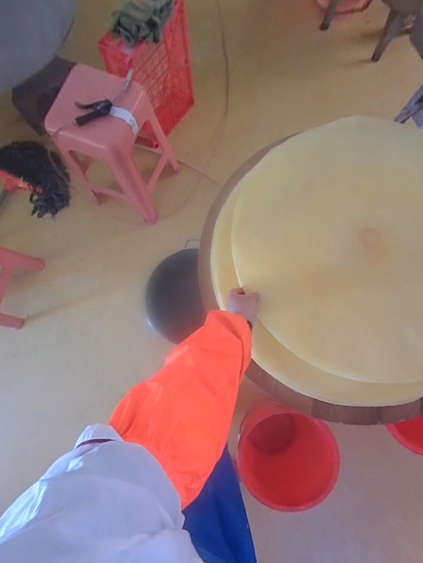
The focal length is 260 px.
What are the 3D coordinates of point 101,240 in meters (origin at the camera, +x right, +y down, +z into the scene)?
(-0.519, -0.185, 1.259)

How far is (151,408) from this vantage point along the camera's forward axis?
247mm

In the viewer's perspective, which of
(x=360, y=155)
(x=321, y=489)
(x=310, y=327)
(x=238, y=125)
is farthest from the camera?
(x=238, y=125)

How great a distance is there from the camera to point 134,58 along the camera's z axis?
3.591 feet

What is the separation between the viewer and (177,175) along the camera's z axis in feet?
4.335

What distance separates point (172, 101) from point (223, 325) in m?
1.327

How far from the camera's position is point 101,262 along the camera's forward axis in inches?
49.28

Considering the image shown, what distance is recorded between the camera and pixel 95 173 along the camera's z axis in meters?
1.192

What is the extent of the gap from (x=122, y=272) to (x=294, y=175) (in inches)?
35.82

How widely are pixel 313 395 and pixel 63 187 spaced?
4.358 ft

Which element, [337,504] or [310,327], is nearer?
[310,327]

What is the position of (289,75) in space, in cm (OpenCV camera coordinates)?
(44.3, -114.6, 155.8)

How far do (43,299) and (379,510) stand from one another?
166.8 cm

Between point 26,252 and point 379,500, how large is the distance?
1817 mm

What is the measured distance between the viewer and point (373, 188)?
2.181 feet

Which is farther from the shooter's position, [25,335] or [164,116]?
[164,116]

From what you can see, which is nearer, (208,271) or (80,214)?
(208,271)

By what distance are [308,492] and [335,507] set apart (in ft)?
1.215

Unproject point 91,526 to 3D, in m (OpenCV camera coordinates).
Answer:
(-0.062, 0.127, 0.125)

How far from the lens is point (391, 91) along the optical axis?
4.565ft

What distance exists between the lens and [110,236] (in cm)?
127.4

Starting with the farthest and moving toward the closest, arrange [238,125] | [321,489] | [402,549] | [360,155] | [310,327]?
1. [238,125]
2. [402,549]
3. [321,489]
4. [360,155]
5. [310,327]

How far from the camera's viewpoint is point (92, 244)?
1247 millimetres
